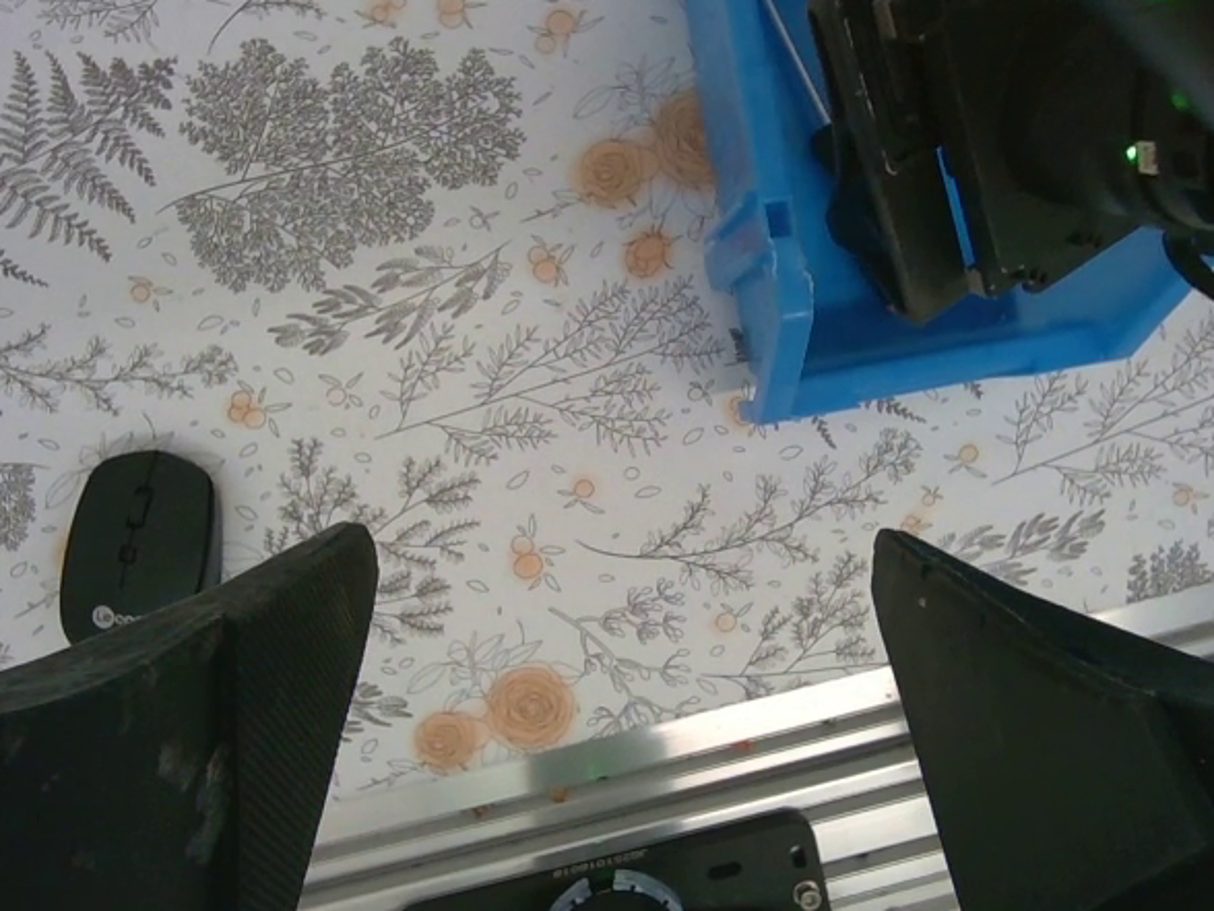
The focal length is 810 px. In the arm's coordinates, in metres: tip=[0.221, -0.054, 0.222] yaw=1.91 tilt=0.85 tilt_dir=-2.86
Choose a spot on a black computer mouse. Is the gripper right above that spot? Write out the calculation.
Black computer mouse: pixel (147, 531)
Where the gripper would land: (595, 473)
Gap right in the image ≈ -0.186 m
Gap up in the image ≈ -0.023 m
Image right, in the arm's axes = (cos(yaw), sin(yaw)) = (cos(1.91), sin(1.91)) = (-0.333, 0.943)
Image up, in the arm's axes = (-sin(yaw), cos(yaw)) = (-0.943, -0.333)
Move = gap right × image right + gap up × image up = -0.186 × (-0.333, 0.943) + (-0.023) × (-0.943, -0.333) = (0.084, -0.168) m
New position = tip + move = (0.221, -0.054) + (0.084, -0.168) = (0.305, -0.222) m
Length of the move = √(0.084² + (-0.168)²) = 0.188 m
Lined up (within 0.02 m)? 0.188 ≥ 0.02, so no
